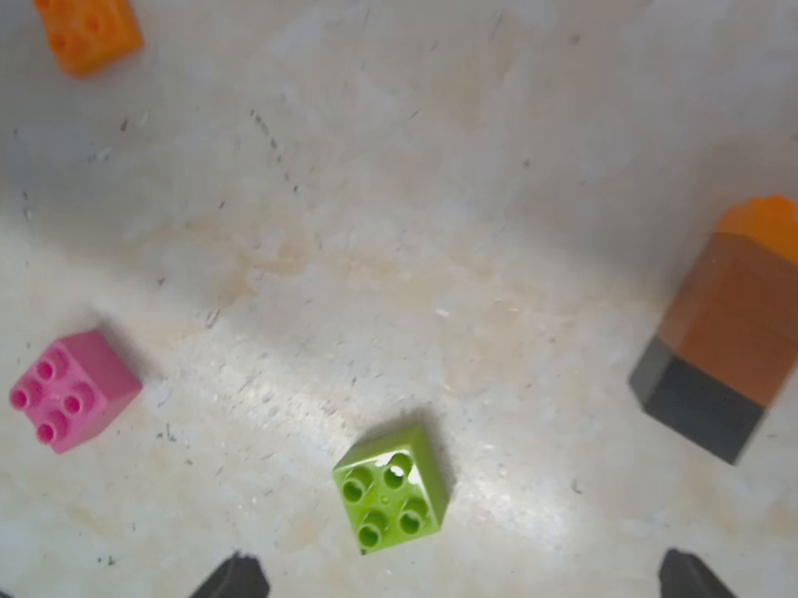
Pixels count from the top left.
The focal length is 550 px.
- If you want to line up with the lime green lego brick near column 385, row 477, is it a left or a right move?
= left
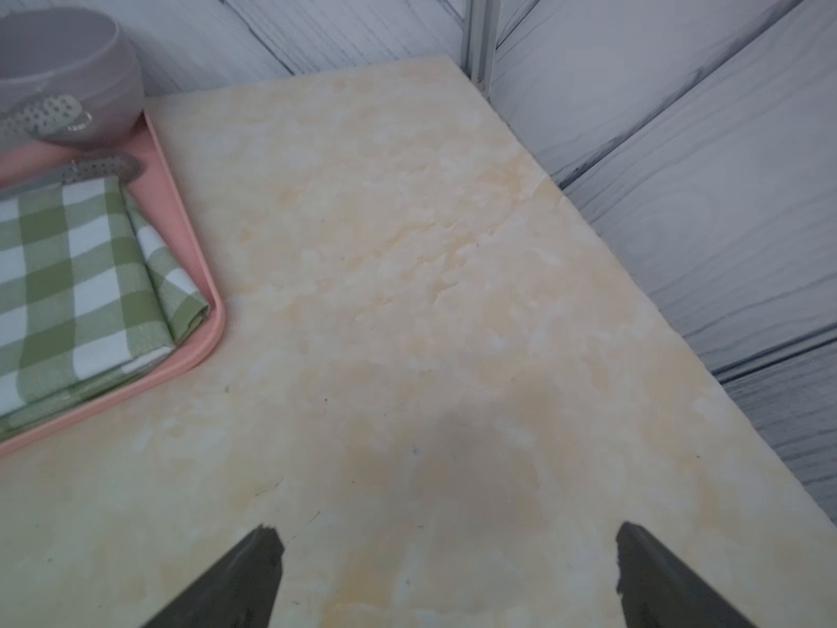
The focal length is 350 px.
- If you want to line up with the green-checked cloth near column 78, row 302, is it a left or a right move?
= left
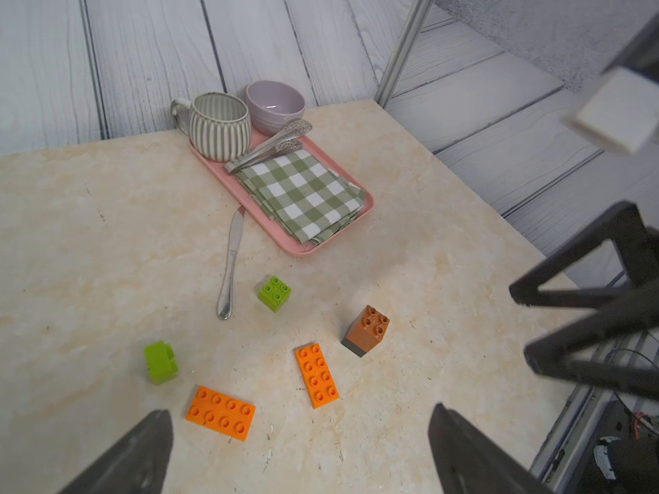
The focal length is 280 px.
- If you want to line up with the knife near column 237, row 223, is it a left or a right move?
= left
